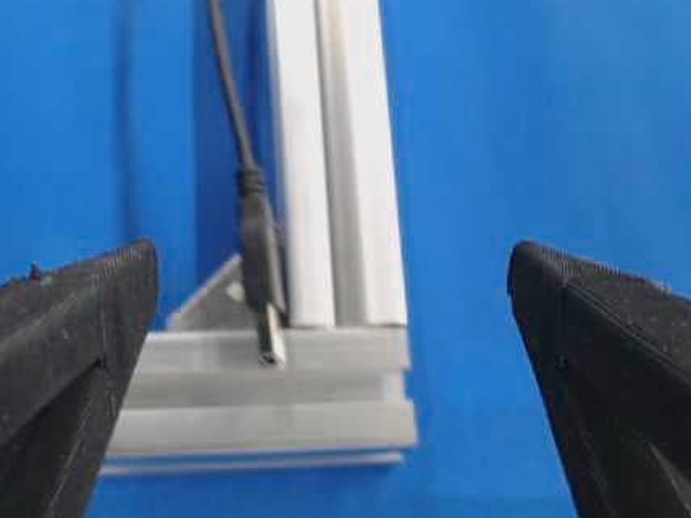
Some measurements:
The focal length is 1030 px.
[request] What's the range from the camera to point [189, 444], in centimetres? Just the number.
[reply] 24.5
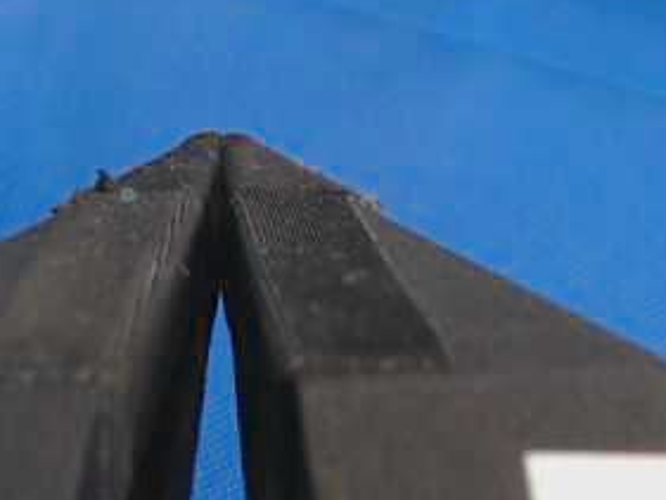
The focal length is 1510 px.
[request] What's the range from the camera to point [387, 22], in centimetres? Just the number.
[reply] 29.6
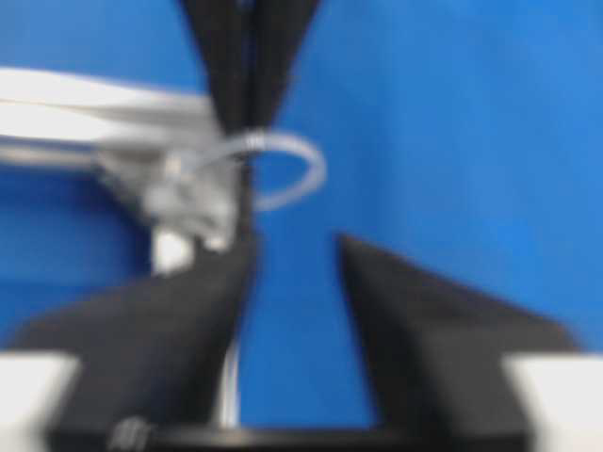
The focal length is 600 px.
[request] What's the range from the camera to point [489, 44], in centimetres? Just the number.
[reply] 35.9
